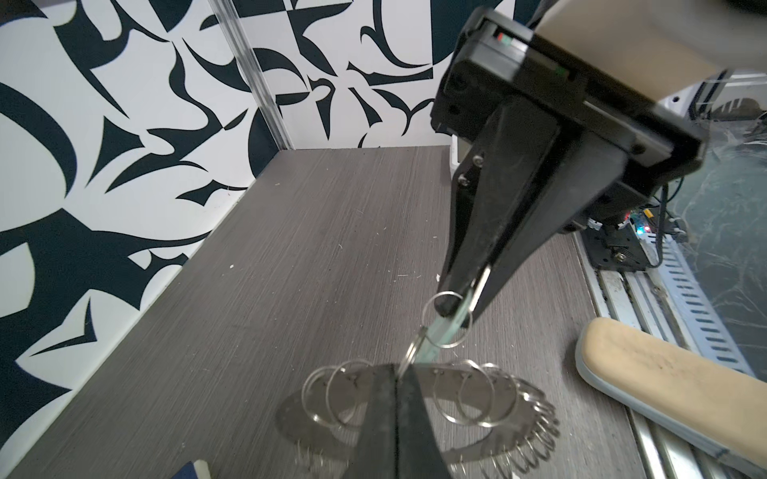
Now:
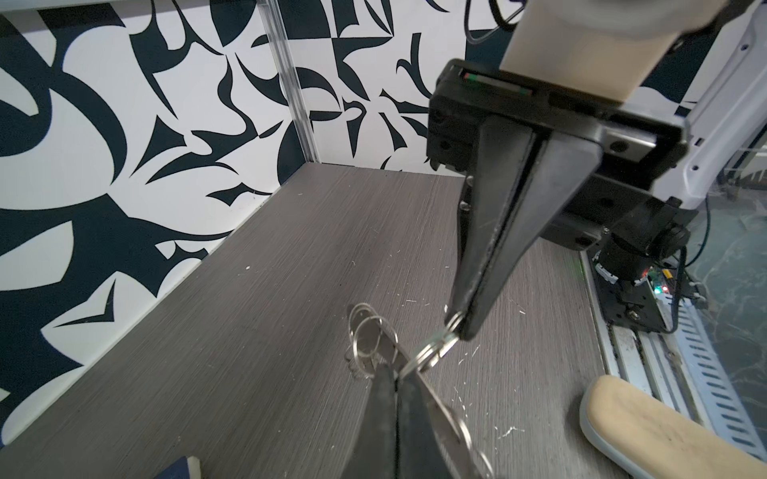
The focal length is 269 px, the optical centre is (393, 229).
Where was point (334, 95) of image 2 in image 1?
[299, 75]
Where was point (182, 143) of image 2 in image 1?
[139, 144]
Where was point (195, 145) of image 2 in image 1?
[155, 145]
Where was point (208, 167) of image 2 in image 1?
[172, 167]
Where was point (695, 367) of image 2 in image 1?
[679, 297]
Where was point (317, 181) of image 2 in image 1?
[293, 168]
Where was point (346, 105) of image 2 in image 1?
[313, 84]
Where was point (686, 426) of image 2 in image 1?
[674, 353]
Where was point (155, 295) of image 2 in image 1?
[137, 307]
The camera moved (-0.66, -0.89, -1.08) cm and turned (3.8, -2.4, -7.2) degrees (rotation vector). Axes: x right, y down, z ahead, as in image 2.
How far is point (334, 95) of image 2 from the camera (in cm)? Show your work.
In image 1: (299, 75)
Lens distortion: small, but non-square pixels can throw off triangulation
Depth by eye ≈ 75.3 cm
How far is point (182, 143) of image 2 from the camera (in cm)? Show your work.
In image 1: (139, 144)
Lens distortion: small
With the camera's turn undone = (139, 144) rotated by (-3.8, 2.4, 7.2) degrees = (175, 137)
Disparity in x = 175 − 182 = -7 px, too small to triangulate
Depth by eye ≈ 52.6 cm
